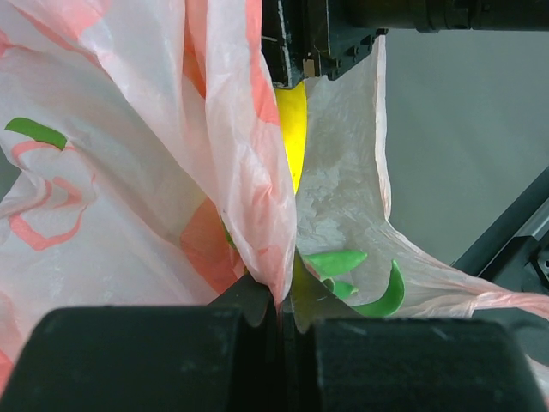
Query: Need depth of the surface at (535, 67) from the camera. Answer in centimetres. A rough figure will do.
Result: About 38 cm.
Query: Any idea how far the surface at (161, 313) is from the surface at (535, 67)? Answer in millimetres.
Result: About 489 mm.
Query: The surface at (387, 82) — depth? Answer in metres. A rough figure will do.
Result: About 0.31 m.
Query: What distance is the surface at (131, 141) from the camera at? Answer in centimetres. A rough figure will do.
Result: About 25 cm.
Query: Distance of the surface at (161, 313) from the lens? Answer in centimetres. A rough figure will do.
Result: About 3 cm.
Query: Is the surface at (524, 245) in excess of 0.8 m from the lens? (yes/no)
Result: No.
